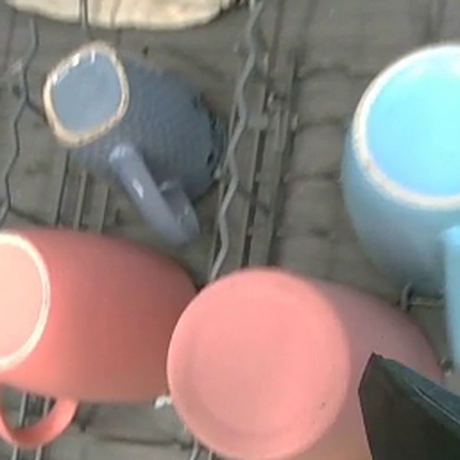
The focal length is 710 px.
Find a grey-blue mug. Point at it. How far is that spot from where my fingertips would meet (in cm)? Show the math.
Where the fingertips would meet: at (166, 373), depth ≈ 14.9 cm
Grey-blue mug: at (133, 120), depth ≈ 30.6 cm
Forward = object depth − fingertip depth = 30.6 − 14.9 = 15.7 cm
Right of the fingertips ≈ -1.7 cm
Down from the fingertips ≈ -9.1 cm
Distance = √(forward² + right² + down²) = √(15.7² + (-1.7)² + (-9.1)²) = 18.2 cm
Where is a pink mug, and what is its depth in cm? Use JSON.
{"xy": [65, 315], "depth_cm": 27.8}
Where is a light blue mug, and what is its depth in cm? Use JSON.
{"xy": [450, 145], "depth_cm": 22.7}
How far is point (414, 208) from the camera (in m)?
0.230
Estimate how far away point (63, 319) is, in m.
0.278
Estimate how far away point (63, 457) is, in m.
0.391
